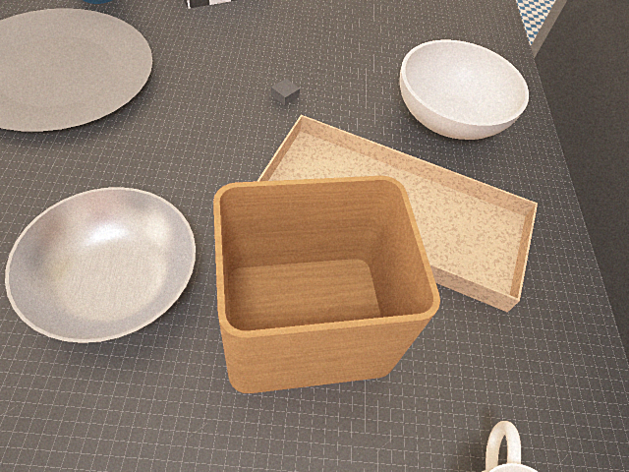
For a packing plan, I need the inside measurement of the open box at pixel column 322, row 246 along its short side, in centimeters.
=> 12.6cm
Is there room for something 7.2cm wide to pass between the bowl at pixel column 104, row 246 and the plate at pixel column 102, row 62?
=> yes
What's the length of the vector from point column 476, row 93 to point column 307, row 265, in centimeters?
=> 38.1cm
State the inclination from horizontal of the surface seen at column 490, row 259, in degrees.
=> 0°
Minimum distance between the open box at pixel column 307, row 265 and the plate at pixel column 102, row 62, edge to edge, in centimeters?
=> 26.6cm
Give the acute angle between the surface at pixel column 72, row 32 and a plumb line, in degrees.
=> 74°
